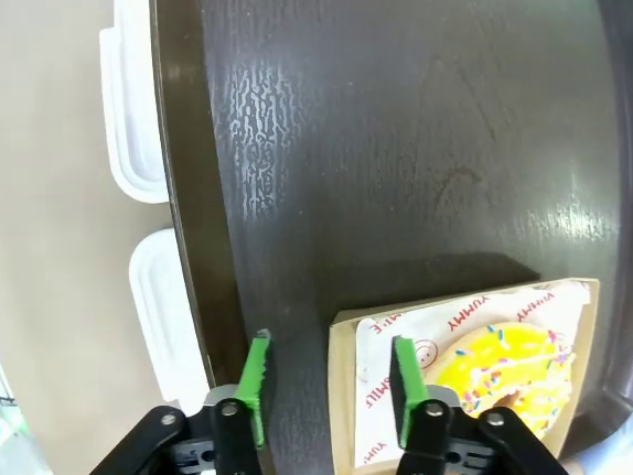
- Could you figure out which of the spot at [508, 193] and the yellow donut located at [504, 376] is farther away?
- It would be the spot at [508, 193].
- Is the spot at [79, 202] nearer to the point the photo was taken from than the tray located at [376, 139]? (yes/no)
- no
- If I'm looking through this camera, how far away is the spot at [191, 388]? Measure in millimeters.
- About 405 millimeters.
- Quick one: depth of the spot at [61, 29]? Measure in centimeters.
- Looks like 32.5 centimeters.
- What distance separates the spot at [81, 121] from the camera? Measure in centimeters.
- Looks like 34.9 centimeters.
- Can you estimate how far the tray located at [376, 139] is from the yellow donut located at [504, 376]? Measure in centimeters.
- About 12.4 centimeters, straight-line.
